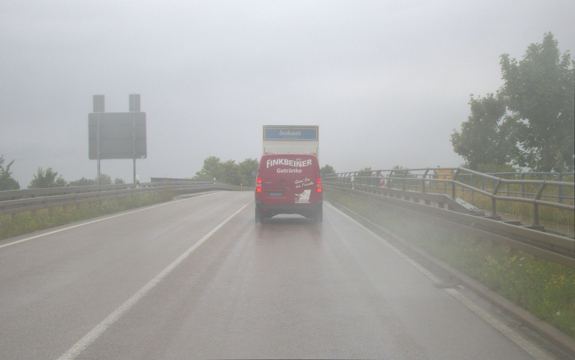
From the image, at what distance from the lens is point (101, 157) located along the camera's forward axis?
53.3 metres

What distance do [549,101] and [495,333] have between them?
97.7 ft

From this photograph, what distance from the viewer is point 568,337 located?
28.9 ft

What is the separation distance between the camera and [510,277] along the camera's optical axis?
11948mm

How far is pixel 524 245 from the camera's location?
12981mm

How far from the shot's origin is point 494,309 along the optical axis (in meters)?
10.9

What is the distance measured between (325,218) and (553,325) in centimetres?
1765

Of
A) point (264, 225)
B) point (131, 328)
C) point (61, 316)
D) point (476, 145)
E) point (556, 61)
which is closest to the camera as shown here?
point (131, 328)

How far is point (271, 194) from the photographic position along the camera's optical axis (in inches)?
1062

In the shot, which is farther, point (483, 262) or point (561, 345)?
point (483, 262)

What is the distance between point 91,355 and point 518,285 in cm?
537

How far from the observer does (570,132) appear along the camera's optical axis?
3818cm

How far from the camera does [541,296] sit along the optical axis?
10.5m

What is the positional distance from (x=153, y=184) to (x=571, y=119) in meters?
20.3

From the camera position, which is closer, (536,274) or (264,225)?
(536,274)

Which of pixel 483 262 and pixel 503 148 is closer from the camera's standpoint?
pixel 483 262

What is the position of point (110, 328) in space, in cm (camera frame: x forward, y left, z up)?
(958, 164, -141)

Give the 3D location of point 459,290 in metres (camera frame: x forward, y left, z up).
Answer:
(12.66, -2.15, -1.40)

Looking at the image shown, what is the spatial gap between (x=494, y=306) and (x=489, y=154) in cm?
4806

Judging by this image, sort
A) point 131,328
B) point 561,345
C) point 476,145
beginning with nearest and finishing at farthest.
1. point 561,345
2. point 131,328
3. point 476,145

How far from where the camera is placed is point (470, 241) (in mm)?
17460

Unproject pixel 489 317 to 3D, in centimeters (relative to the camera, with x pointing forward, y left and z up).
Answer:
(1054, -210, -144)

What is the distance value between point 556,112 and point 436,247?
2313cm
